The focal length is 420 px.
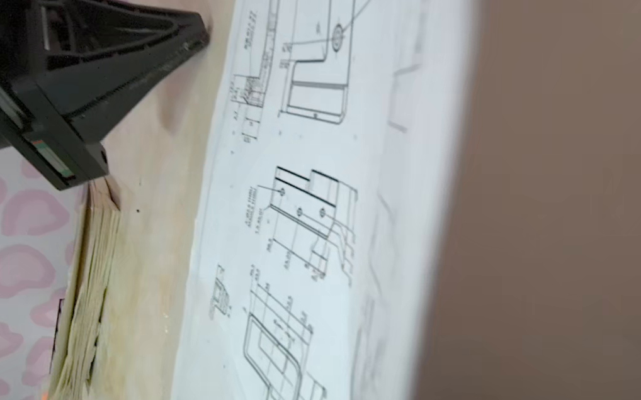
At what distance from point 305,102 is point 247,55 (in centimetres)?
6.0

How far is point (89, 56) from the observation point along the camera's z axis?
199 mm

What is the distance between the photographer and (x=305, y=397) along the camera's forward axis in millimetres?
138

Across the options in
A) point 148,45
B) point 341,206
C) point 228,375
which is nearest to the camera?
point 341,206

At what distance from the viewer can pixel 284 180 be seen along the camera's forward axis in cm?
15.5

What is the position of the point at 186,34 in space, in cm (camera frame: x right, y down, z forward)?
(-6.8, -7.8, 22.0)

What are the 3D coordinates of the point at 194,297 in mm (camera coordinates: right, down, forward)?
(-65, 48, 221)

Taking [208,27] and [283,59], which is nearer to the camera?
[283,59]

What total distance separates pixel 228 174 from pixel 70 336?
0.29m

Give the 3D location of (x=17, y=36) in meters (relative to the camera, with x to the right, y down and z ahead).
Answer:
(-0.135, -0.069, 0.197)

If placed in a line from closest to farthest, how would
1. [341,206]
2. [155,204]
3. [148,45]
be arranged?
[341,206]
[148,45]
[155,204]

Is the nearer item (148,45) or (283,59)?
(283,59)

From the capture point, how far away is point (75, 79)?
7.71 inches

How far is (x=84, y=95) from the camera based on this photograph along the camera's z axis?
7.95 inches

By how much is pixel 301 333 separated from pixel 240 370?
4.8 cm

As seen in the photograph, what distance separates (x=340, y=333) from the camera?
0.414 feet

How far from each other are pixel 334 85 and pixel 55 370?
405 millimetres

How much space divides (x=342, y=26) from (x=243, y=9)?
8.6cm

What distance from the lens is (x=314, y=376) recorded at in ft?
0.44

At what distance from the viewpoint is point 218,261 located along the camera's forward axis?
0.20m

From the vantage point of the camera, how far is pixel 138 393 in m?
0.29

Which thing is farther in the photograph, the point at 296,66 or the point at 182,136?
the point at 182,136

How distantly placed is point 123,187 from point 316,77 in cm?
26.5
